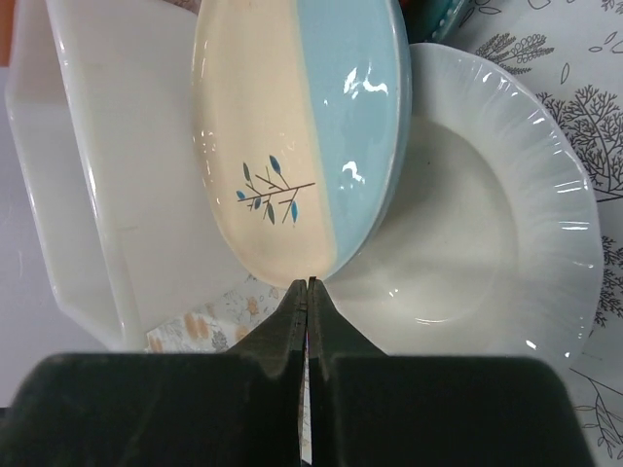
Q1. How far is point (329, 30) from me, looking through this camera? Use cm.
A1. 17.9cm

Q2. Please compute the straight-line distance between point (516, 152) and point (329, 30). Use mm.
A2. 102mm

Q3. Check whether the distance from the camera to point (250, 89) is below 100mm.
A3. no

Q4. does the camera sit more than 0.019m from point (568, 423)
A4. yes

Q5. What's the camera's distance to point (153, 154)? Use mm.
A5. 265mm

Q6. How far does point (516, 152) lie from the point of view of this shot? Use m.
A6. 0.139m

